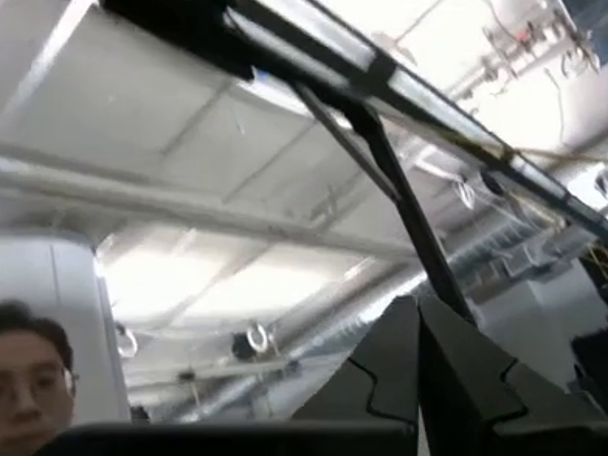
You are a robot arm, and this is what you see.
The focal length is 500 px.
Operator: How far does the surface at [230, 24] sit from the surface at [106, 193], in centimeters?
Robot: 225.0
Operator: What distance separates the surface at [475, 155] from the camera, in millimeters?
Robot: 2351
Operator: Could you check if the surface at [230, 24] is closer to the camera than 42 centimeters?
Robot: No.
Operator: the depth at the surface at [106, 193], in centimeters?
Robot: 282.4
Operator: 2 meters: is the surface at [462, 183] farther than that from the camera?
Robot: Yes.
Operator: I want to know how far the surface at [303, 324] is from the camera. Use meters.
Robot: 5.383
